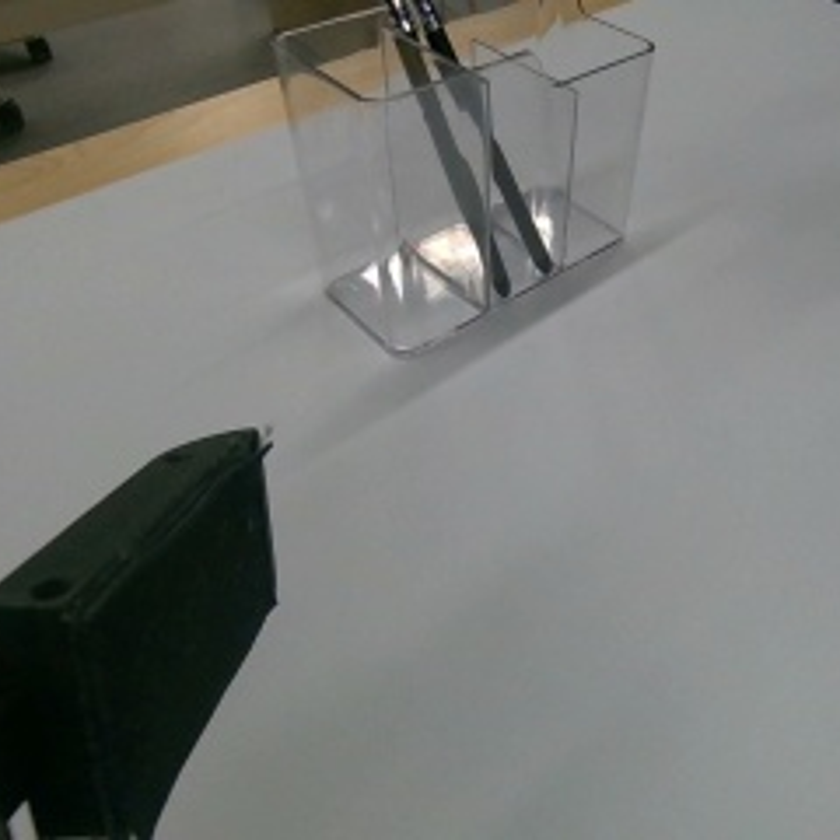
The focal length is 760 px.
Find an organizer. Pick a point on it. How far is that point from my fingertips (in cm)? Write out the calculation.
Where the fingertips would meet: pixel (584, 470), depth ≈ 11.4 cm
Organizer: pixel (463, 159), depth ≈ 24.8 cm
Ahead = object depth − fingertip depth = 24.8 − 11.4 = 13.4 cm
Right of the fingertips ≈ -2.8 cm
Down from the fingertips ≈ -9.3 cm
Distance = √(ahead² + right² + down²) = √(13.4² + (-2.8)² + (-9.3)²) = 16.5 cm
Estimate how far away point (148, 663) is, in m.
0.065
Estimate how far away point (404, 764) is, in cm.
19.1
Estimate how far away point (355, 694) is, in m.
0.202
